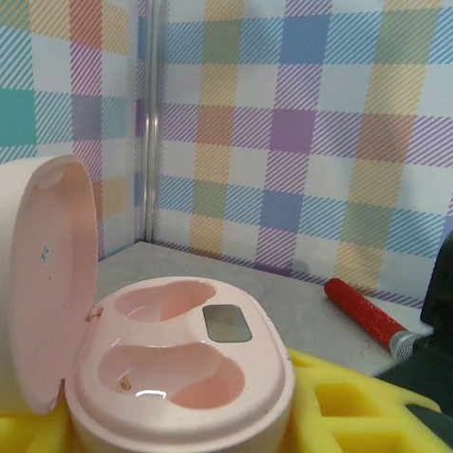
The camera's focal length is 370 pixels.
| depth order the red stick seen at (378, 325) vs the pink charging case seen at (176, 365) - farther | The red stick |
